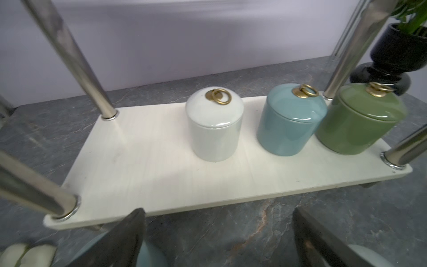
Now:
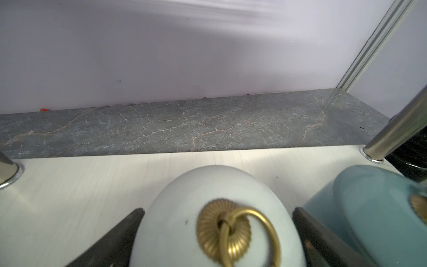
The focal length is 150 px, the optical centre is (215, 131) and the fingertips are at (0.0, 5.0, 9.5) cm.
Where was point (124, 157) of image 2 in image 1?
[167, 104]
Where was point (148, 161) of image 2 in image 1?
[180, 106]
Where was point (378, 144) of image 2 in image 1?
[330, 86]
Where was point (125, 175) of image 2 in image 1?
[169, 113]
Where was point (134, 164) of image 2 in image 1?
[173, 108]
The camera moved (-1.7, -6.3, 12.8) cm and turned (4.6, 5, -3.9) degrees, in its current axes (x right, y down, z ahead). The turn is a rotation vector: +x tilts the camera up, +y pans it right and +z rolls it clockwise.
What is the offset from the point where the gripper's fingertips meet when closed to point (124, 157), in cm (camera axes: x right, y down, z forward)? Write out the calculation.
Match in image 1: (167, 104)
Lens distortion: small, but non-square pixels can throw off triangulation
Depth ≈ 17.7 cm
Right of the camera ≈ -10.7 cm
Down from the camera ≈ 2.8 cm
Offset = (right, down, depth) - fingertips = (-10.7, 2.8, 17.7) - (0.0, 5.0, 9.5) = (-10.7, -2.2, 8.2) cm
Between the fingers? no
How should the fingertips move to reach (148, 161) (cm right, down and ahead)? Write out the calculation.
Match in image 1: (180, 106)
Lens distortion: small, but non-square pixels can throw off triangulation
Depth ≈ 17.7 cm
Right of the camera ≈ -7.9 cm
Down from the camera ≈ 3.3 cm
Offset = (right, down, depth) - fingertips = (-7.9, 3.3, 17.7) - (0.0, 5.0, 9.5) = (-7.9, -1.7, 8.2) cm
Between the fingers? no
